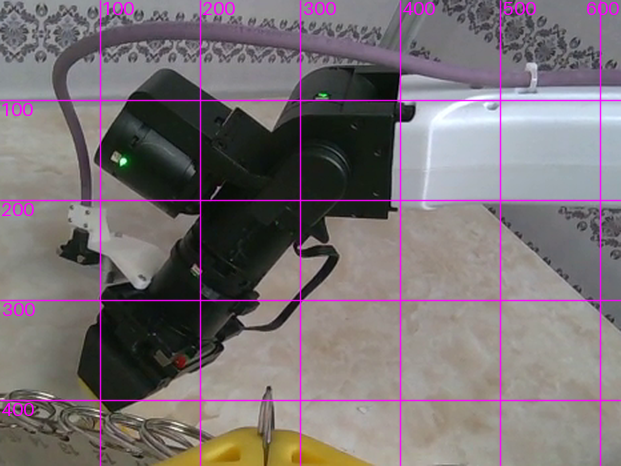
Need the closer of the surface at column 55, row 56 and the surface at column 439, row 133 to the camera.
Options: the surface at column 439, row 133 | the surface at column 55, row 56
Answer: the surface at column 439, row 133
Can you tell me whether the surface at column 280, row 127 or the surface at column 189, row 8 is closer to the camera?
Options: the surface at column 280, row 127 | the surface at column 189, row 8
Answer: the surface at column 280, row 127
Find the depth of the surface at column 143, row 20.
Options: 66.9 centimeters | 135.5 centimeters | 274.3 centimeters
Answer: 66.9 centimeters
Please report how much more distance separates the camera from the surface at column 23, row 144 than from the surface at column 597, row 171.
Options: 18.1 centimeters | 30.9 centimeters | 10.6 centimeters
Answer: 30.9 centimeters
